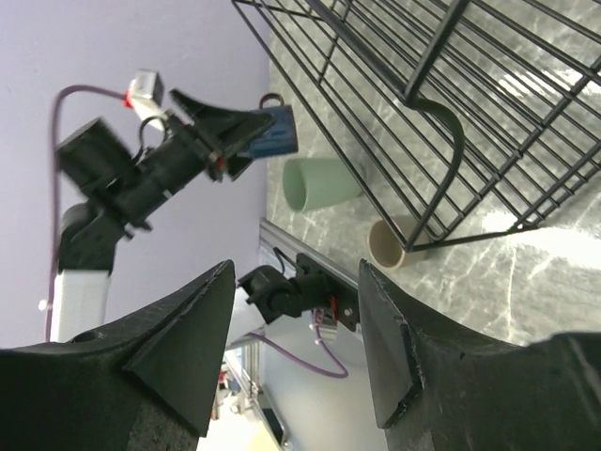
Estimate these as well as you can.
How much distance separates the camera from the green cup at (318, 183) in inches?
19.4 inches
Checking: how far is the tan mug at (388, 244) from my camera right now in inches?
18.7 inches
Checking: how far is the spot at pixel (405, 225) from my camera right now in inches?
18.6 inches
